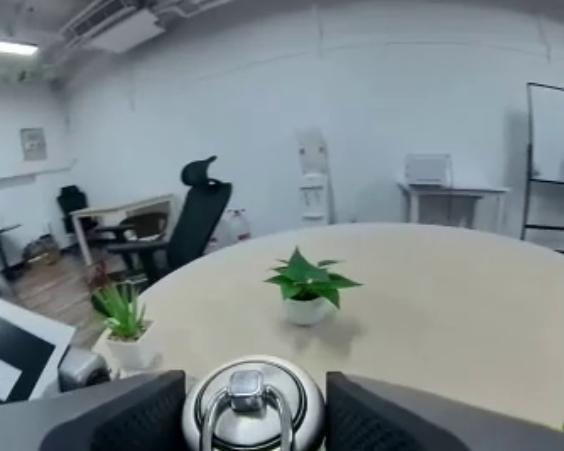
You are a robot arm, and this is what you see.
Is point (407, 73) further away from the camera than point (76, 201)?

no

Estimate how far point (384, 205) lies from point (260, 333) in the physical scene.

2.43 m

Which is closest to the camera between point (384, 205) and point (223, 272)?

point (223, 272)

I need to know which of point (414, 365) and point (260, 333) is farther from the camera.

point (260, 333)

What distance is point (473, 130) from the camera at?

2.11 m

